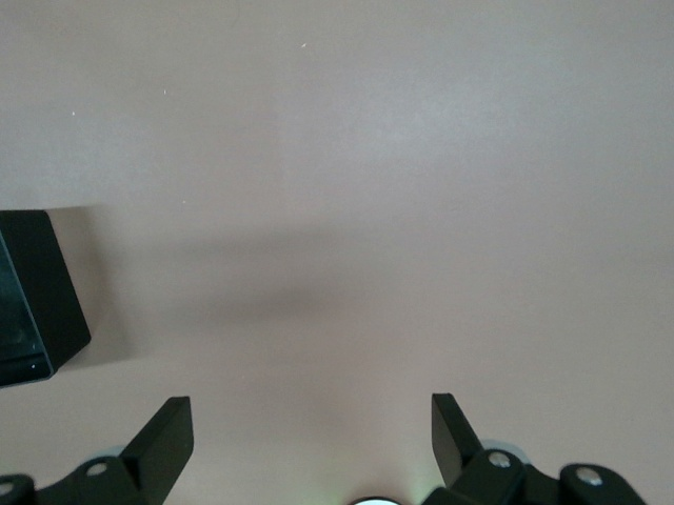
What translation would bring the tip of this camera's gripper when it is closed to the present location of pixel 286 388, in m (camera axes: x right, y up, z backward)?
(-0.075, -0.160, -0.501)

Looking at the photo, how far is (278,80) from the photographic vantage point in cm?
56.6

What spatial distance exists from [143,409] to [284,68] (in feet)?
1.944

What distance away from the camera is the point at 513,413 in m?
0.657

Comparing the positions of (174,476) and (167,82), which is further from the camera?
(167,82)

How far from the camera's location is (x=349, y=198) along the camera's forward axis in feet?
1.957

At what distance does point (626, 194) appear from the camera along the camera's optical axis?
579 mm

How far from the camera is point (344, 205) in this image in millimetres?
599

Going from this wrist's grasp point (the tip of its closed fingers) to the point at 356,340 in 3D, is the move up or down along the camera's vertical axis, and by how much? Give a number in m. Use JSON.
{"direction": "down", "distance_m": 0.076}

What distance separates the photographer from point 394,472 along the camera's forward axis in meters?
0.689

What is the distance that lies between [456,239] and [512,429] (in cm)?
33.5

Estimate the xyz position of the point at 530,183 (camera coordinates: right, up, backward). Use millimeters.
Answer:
(273, 101, -581)

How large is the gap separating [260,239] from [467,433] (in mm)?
526

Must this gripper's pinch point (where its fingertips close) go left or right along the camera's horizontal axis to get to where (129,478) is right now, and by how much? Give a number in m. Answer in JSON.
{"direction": "left", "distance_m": 0.042}

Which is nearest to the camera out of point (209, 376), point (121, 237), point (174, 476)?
point (174, 476)

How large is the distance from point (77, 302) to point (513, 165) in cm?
69.4

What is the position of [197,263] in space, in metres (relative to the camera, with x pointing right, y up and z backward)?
(-0.219, -0.014, -0.626)

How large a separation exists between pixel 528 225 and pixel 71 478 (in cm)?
60.8

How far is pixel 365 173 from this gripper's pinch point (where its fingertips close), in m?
0.462

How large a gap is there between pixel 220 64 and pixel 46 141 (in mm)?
286

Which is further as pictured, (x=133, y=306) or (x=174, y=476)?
(x=133, y=306)

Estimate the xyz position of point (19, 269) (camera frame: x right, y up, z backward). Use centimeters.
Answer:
(-42.2, -2.1, -53.2)

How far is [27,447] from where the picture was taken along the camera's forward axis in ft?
2.323

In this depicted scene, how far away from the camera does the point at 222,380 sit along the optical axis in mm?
666

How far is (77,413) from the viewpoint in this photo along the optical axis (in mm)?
691

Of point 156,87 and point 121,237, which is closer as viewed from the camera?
point 156,87

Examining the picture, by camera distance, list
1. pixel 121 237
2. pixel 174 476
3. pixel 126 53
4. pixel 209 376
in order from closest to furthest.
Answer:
pixel 174 476, pixel 126 53, pixel 121 237, pixel 209 376
